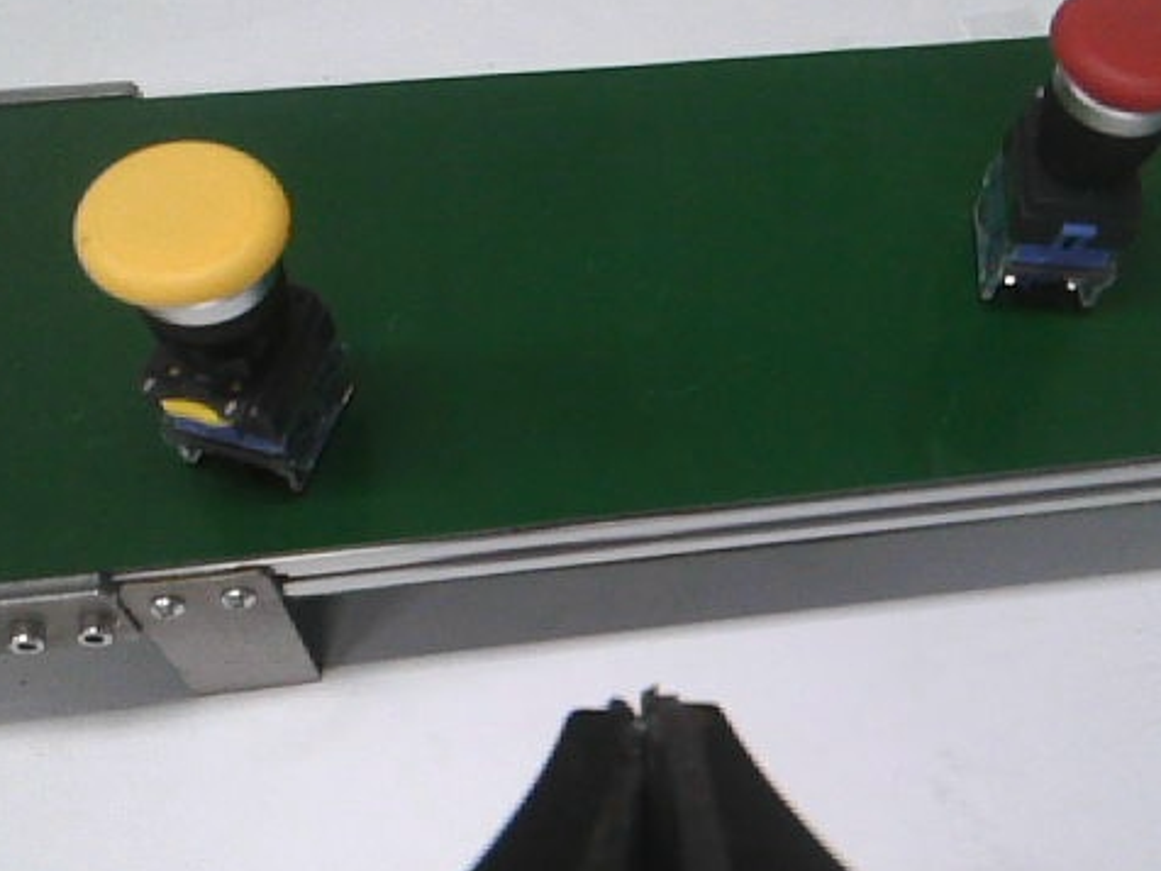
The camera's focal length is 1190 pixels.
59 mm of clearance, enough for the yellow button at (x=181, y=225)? Yes
